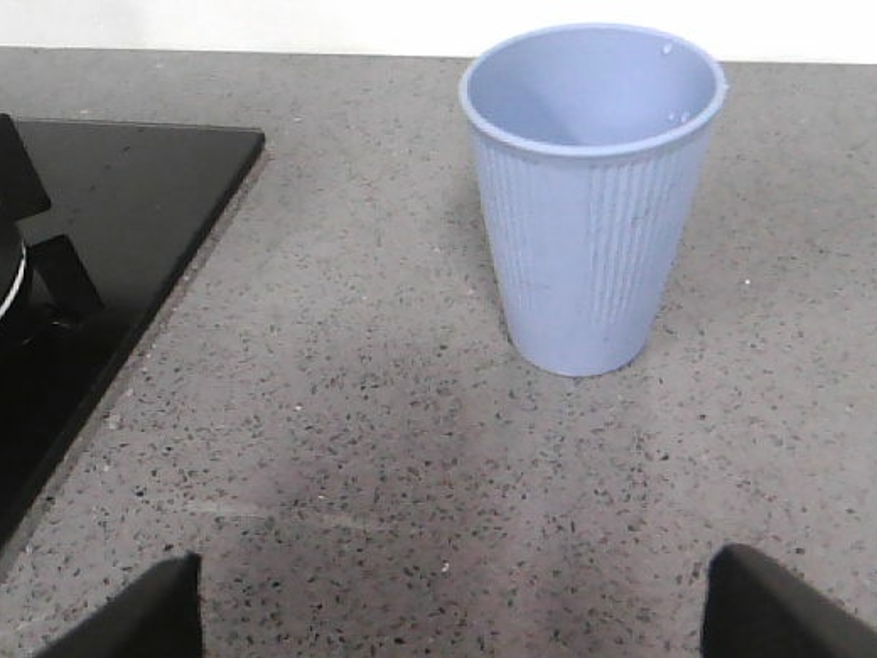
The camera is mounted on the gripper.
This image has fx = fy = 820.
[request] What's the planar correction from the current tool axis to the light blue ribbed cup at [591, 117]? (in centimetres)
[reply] right 5.2 cm; up 5.7 cm
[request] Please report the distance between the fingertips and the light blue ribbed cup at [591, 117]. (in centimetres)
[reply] 23.8 cm
